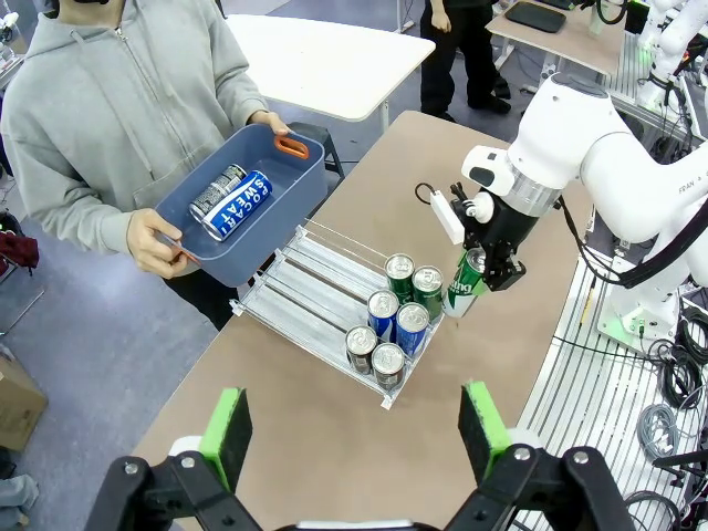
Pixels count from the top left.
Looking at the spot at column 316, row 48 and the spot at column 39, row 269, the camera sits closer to the spot at column 316, row 48.
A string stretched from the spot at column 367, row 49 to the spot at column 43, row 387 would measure 7.6 ft.
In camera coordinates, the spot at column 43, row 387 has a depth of 5.4 ft.
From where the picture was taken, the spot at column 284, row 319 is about 2.6 ft away.
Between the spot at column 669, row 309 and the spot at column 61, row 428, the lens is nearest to the spot at column 669, row 309.
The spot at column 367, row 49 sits 4.5 ft from the camera.
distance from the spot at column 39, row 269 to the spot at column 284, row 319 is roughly 7.8 ft
